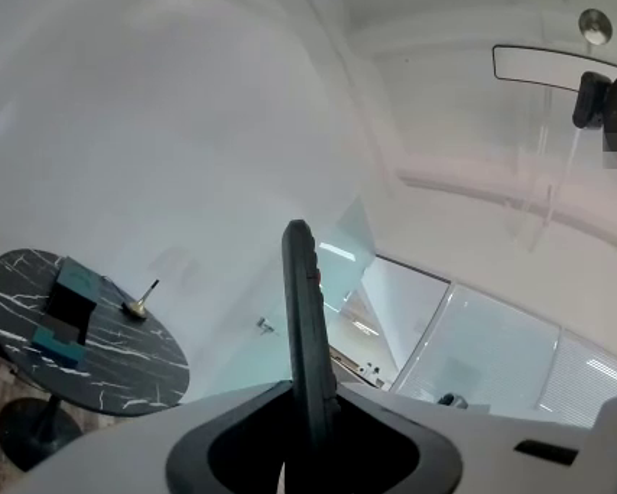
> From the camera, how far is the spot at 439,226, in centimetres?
223
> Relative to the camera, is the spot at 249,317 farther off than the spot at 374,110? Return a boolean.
False
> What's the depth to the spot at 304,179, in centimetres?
150
